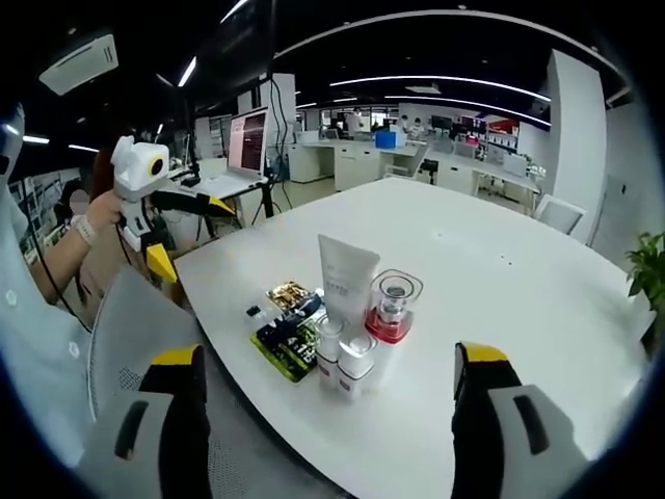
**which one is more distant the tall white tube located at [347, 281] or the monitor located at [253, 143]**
The monitor.

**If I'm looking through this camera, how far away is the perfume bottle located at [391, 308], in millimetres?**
~165 millimetres.

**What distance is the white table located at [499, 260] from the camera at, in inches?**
~17.7 inches.

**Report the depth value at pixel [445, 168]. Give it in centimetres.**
~197.5 centimetres.

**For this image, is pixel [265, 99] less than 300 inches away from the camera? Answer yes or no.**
Yes.

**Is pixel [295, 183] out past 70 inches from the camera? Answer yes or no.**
Yes.

